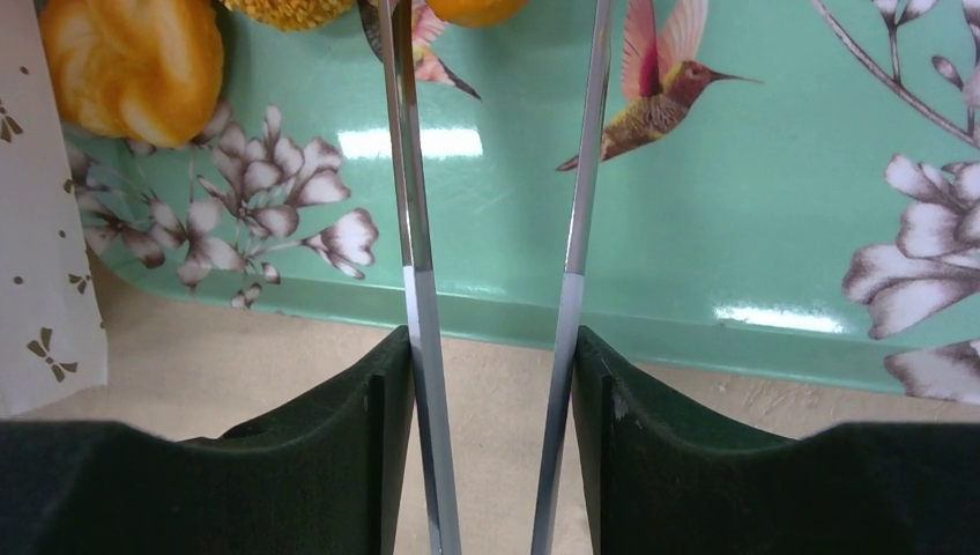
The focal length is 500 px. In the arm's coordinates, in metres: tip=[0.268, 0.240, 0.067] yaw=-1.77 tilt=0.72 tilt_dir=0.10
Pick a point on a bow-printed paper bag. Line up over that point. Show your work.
Bow-printed paper bag: pixel (52, 335)
Spot straight below the gripper: (527, 298)
Gap right in the picture: about -0.141 m
Gap up in the picture: about -0.003 m
Picture right, in the arm's axes = (cos(yaw), sin(yaw)) = (cos(-1.77), sin(-1.77)) = (-0.198, -0.980)
Picture up, in the arm's axes = (-sin(yaw), cos(yaw)) = (0.980, -0.198)
Move = gap right * picture right + gap up * picture up = -0.141 * (-0.198, -0.980) + (-0.003) * (0.980, -0.198) = (0.025, 0.139) m
Target = tip + move = (0.268, 0.240) + (0.025, 0.139) = (0.293, 0.379) m
Length of the move = sqrt(0.025^2 + 0.139^2) = 0.141 m
Lined up before moving (within 0.02 m)? 0.141 >= 0.02, so no
